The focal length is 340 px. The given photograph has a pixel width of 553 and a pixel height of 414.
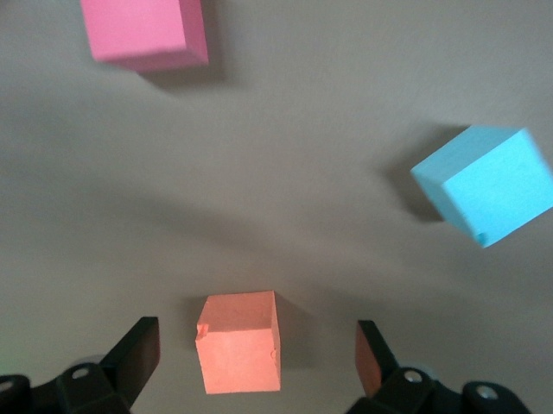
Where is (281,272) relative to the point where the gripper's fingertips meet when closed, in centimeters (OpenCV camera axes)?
(1.2, -0.5, 14.2)

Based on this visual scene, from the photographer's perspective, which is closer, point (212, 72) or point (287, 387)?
point (212, 72)

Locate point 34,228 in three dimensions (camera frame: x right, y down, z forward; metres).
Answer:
(-0.220, 0.017, 0.299)

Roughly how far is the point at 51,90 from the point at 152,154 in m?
0.09

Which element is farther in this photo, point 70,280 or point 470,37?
point 70,280

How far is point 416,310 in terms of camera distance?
12.35 inches

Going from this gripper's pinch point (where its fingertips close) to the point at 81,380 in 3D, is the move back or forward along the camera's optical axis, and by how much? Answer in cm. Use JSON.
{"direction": "back", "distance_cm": 6.4}

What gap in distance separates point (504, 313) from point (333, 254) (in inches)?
6.82

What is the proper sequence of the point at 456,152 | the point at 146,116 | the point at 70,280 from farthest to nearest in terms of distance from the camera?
the point at 70,280
the point at 146,116
the point at 456,152

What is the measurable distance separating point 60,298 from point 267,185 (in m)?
0.23

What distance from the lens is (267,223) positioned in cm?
29.4

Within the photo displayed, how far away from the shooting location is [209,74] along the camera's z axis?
0.26m

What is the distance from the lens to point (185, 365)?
0.34m

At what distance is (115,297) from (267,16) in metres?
0.28

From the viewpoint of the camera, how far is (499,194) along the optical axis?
0.21 metres

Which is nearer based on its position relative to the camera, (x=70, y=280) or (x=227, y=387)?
(x=227, y=387)

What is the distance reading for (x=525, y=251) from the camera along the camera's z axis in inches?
11.64

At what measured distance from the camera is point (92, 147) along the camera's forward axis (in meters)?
0.28

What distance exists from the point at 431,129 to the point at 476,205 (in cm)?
8.1

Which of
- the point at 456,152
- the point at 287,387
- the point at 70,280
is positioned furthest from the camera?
the point at 287,387

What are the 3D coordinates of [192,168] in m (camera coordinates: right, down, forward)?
(-0.073, -0.036, 0.282)

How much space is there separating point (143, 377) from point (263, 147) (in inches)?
7.48

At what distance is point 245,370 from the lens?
0.880 feet

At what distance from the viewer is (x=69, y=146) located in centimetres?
27.9

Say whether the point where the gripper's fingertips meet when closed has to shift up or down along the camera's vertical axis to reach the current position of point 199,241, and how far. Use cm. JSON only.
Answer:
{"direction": "up", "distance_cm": 3.5}

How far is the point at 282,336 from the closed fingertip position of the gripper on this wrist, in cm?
17.2

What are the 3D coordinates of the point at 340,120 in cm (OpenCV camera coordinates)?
(5.0, -7.3, 26.9)
